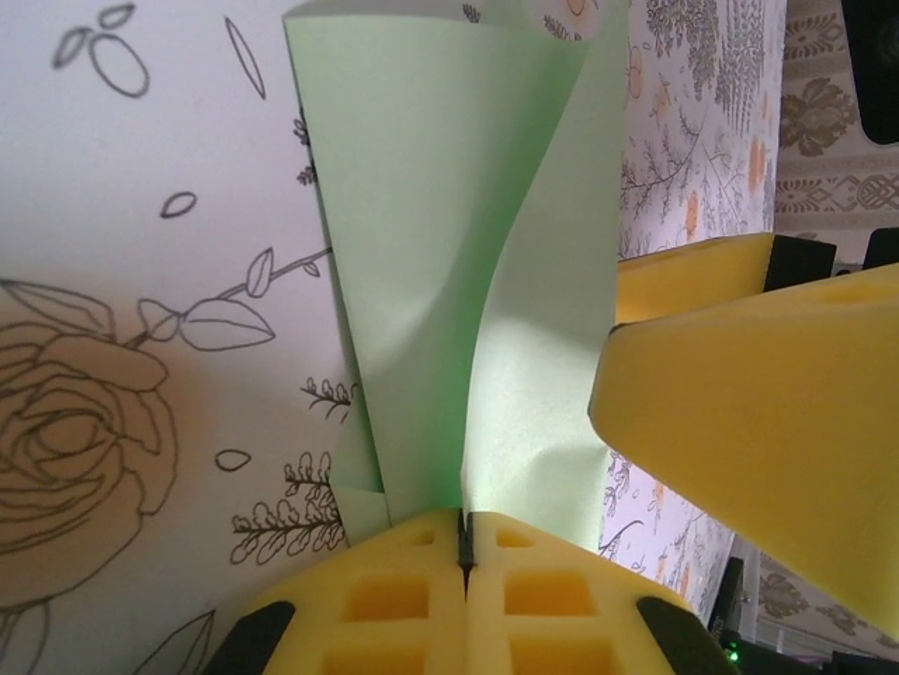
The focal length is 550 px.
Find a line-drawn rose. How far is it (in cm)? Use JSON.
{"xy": [89, 442], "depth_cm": 5.3}
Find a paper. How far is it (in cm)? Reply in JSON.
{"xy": [426, 175], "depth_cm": 8.6}
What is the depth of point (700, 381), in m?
0.064
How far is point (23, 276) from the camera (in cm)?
4.7
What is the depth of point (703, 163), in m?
0.250
